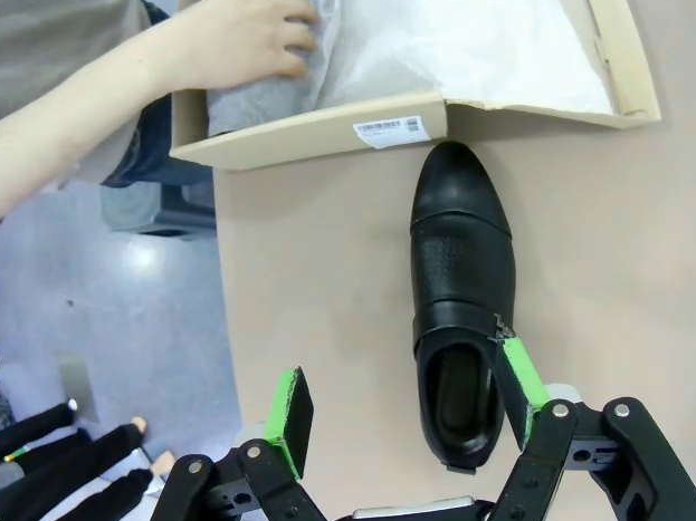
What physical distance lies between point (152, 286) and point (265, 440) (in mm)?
1623

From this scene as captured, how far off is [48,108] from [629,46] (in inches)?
19.53

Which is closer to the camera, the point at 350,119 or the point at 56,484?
the point at 350,119

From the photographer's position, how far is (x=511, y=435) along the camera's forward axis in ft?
1.164

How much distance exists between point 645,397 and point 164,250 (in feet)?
5.176

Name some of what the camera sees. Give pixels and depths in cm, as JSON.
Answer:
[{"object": "shoe", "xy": [464, 306], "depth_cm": 28.6}]

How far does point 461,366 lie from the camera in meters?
0.329

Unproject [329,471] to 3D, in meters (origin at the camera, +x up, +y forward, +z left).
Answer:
(-0.232, 0.404, 0.021)

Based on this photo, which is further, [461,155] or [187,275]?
[187,275]

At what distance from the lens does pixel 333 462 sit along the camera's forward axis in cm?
40.2

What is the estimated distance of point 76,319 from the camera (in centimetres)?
165.9

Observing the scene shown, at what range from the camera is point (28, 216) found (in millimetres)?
1719

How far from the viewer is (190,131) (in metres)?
0.309

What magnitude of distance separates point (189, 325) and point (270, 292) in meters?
1.225

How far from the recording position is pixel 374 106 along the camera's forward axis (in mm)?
253

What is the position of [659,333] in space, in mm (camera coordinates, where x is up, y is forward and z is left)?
(-67, 309, -306)

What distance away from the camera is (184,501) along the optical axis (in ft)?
0.255

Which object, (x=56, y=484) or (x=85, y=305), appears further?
(x=85, y=305)
